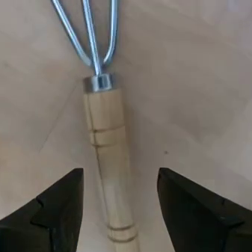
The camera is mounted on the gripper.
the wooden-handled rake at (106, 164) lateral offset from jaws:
left by 0.5 centimetres
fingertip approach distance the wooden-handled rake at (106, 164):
1.2 centimetres
